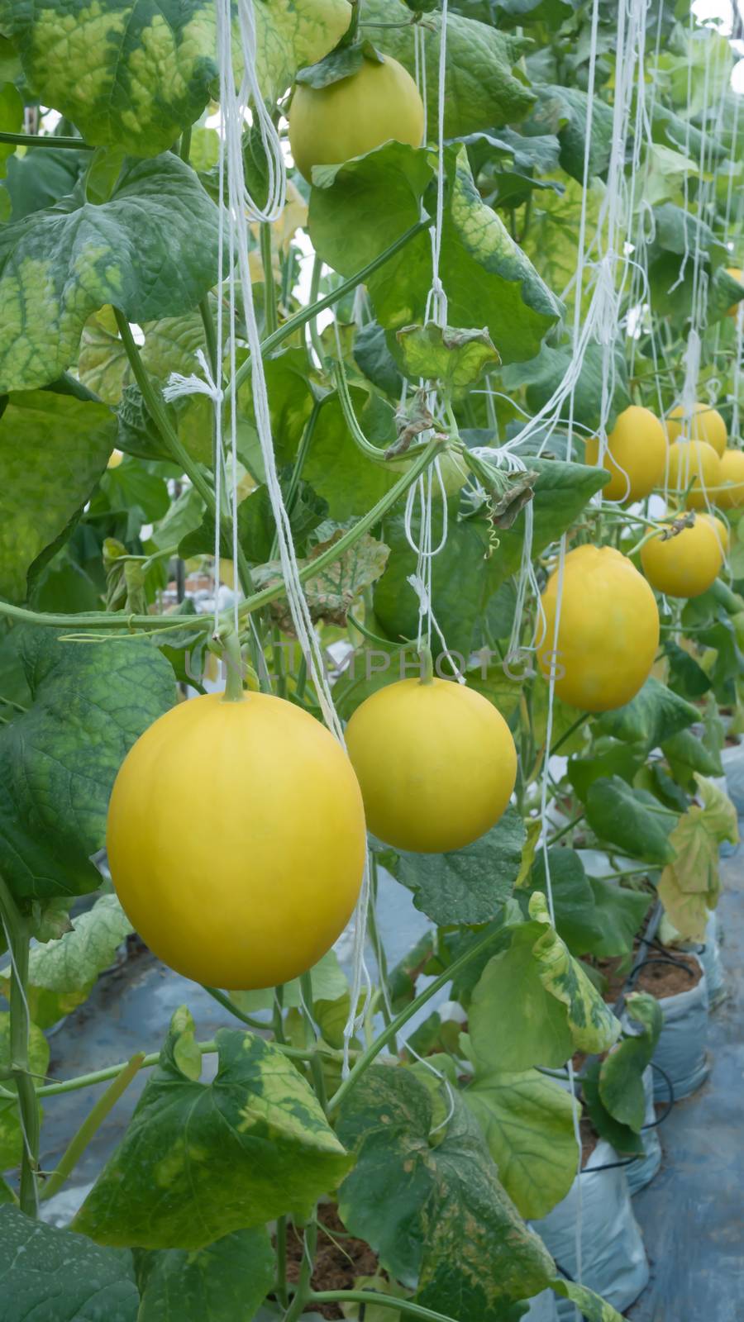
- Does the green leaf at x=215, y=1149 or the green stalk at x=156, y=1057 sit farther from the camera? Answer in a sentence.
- The farther one is the green stalk.
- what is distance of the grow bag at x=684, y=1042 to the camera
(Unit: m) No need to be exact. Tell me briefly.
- Approximately 2.38 m.
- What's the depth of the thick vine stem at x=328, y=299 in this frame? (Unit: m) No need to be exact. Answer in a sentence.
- The camera is 1.00 m from the thick vine stem at x=328, y=299.
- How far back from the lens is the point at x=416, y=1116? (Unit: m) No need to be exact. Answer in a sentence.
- It's roughly 1.29 m from the lens.
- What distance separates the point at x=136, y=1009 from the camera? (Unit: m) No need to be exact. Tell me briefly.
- Roughly 2.65 m from the viewpoint.
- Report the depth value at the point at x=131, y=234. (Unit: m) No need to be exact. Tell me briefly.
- Looks like 0.86 m.
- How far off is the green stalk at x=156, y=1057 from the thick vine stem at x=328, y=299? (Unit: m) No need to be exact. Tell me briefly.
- Around 0.45 m.
